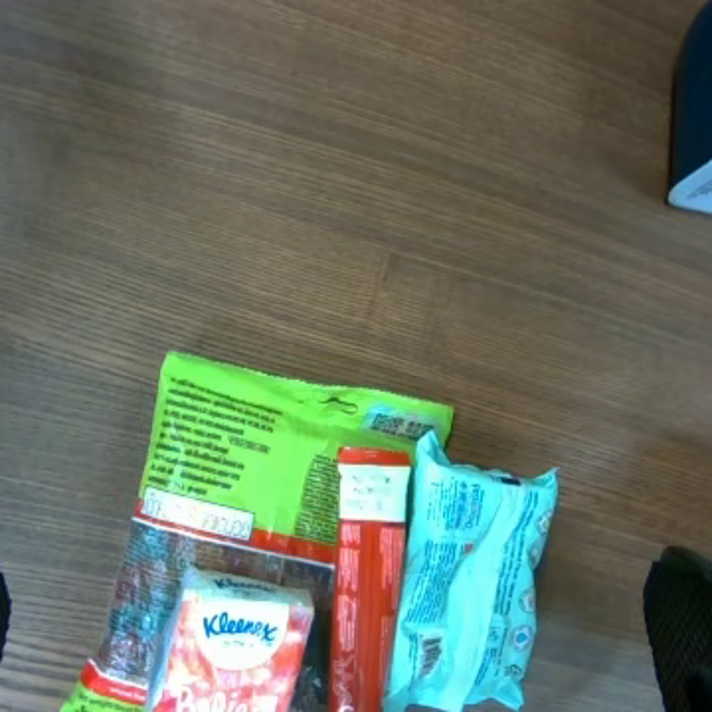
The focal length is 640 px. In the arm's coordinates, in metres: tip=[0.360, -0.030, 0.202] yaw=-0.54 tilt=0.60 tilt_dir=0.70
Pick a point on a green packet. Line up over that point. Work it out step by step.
Green packet: at (252, 428)
Going straight down, the gripper lands at: (233, 481)
Error right in the image: about 0.008 m
Error up in the image: about 0.023 m
Image right, in the arm's axes = (cos(yaw), sin(yaw)) = (cos(-0.54), sin(-0.54)) = (0.858, -0.514)
Image up, in the arm's axes = (-sin(yaw), cos(yaw)) = (0.514, 0.858)
Move = error right * image right + error up * image up = 0.008 * (0.858, -0.514) + 0.023 * (0.514, 0.858) = (0.019, 0.016) m
Goal = tip + move = (0.360, -0.030) + (0.019, 0.016) = (0.379, -0.014) m
Distance to move = sqrt(0.019^2 + 0.016^2) = 0.025 m
Already lined up (within 0.02 m)? 0.025 >= 0.02, so no
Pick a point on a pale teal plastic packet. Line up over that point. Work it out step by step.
Pale teal plastic packet: at (479, 511)
Going straight down, the gripper lands at: (233, 481)
Error right in the image: about 0.110 m
Error up in the image: about -0.014 m
Image right, in the arm's axes = (cos(yaw), sin(yaw)) = (cos(-0.54), sin(-0.54)) = (0.858, -0.514)
Image up, in the arm's axes = (-sin(yaw), cos(yaw)) = (0.514, 0.858)
Move = error right * image right + error up * image up = 0.110 * (0.858, -0.514) + (-0.014) * (0.514, 0.858) = (0.087, -0.069) m
Goal = tip + move = (0.360, -0.030) + (0.087, -0.069) = (0.447, -0.099) m
Distance to move = sqrt(0.087^2 + (-0.069)^2) = 0.111 m
Already lined up (within 0.02 m)? 0.111 >= 0.02, so no
